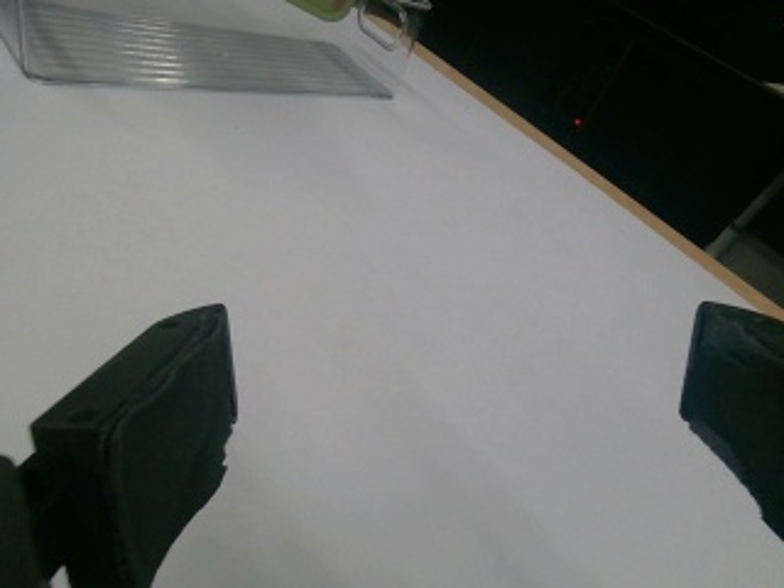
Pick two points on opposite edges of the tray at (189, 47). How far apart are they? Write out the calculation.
True size ≈ 24.6 cm
Opposite edges: (4, 39), (351, 57)
Size in the image = √((351 - 4)² + (57 - 39)²) = 347 px
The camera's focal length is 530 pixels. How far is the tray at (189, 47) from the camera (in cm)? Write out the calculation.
Distance = focal length · true size / size in the image = 530 · 24.6 / 347 = 37.6 cm
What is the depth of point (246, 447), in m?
0.162
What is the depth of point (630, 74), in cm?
172.2
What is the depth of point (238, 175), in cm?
26.6
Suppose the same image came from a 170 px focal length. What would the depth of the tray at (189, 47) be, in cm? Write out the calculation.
Distance = focal length · true size / size in the image = 170 · 24.6 / 347 = 12.1 cm
